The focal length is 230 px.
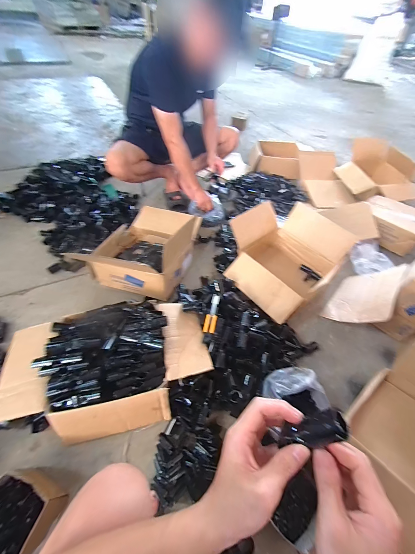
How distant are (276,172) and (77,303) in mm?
1635

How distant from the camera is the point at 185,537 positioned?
0.220 metres

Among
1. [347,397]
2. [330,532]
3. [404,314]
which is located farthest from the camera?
[404,314]

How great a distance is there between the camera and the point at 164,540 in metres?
0.219

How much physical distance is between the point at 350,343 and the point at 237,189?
1.054 metres

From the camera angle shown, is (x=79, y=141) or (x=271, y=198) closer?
(x=271, y=198)

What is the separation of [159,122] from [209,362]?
111.2 centimetres

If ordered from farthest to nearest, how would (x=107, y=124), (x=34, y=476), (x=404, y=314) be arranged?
(x=107, y=124) > (x=404, y=314) > (x=34, y=476)

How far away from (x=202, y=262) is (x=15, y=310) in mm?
812

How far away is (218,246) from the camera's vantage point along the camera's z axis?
4.080 ft

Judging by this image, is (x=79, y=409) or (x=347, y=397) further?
(x=347, y=397)

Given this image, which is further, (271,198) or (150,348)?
(271,198)

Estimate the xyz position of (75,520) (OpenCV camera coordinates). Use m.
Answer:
(-0.164, 0.305, 0.287)

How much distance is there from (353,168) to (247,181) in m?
0.797

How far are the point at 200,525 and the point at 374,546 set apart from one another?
156 mm

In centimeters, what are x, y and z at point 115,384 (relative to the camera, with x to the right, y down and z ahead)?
(-24.9, 29.1, 62.8)

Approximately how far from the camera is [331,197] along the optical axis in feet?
5.164

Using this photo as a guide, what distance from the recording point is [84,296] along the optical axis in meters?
0.982

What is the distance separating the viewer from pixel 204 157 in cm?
148.6

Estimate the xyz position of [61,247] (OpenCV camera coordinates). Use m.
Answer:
(-0.672, -0.137, 1.086)

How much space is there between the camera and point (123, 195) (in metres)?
1.415

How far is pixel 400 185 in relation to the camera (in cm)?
156.1

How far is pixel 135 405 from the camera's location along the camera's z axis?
643 mm
